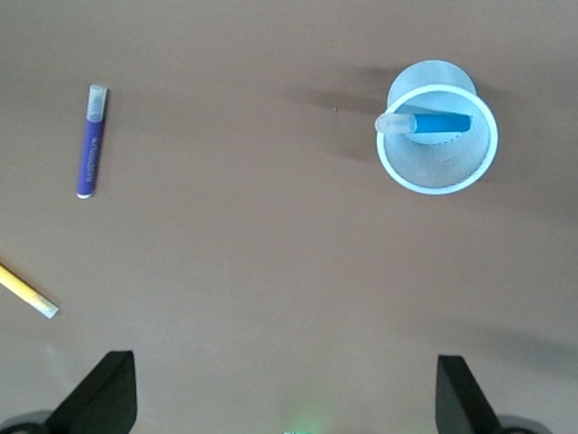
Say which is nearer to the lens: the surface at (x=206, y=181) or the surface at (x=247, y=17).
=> The surface at (x=247, y=17) is nearer.
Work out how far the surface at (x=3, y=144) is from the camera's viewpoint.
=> It's 22.9 inches away.
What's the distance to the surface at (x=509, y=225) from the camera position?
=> It's 19.8 inches away.
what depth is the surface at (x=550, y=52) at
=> 16.4 inches from the camera.
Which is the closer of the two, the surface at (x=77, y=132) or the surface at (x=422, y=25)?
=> The surface at (x=422, y=25) is closer to the camera.
